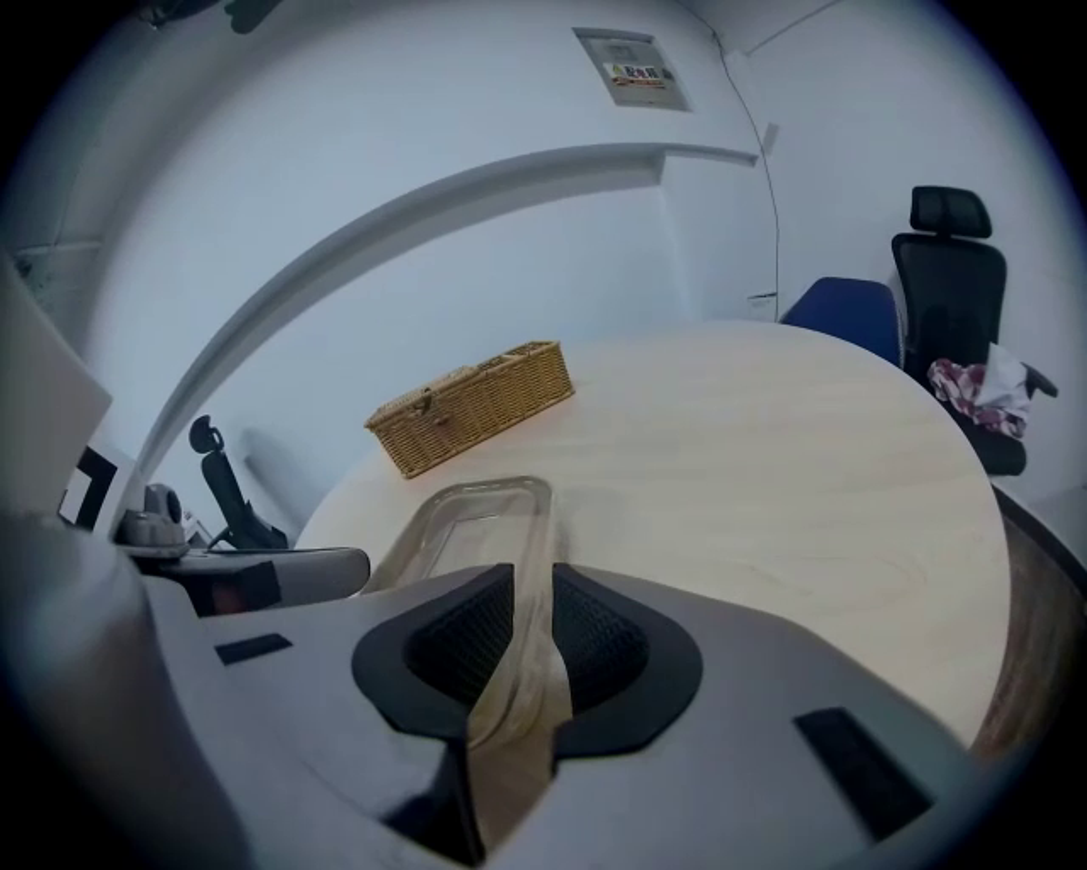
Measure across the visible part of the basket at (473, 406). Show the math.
Real size ≈ 28.7 cm
Opposite edges: (384, 448), (563, 359)
Size in pixels = √((563 − 384)² + (448 − 359)²) = 200 px
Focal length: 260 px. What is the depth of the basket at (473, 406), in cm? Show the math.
Depth = focal length × real size / size in pixels = 260 × 28.7 / 200 = 37.3 cm
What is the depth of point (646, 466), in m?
0.213
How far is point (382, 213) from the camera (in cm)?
67.9
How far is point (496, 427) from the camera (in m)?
0.368
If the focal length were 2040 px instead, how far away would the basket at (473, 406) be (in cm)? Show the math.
Depth = focal length × real size / size in pixels = 2040 × 28.7 / 200 = 292.7 cm
